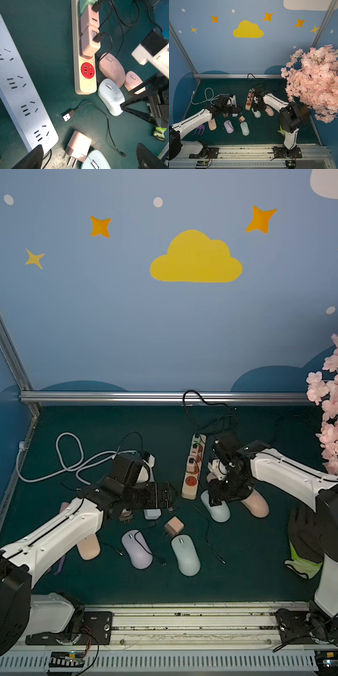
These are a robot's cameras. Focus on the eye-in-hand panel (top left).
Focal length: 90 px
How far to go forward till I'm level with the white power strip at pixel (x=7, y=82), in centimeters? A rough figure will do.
7cm

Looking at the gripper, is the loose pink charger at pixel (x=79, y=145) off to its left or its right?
Left

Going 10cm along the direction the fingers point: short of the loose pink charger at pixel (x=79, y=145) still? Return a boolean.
False

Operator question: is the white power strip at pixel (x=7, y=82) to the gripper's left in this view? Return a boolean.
True

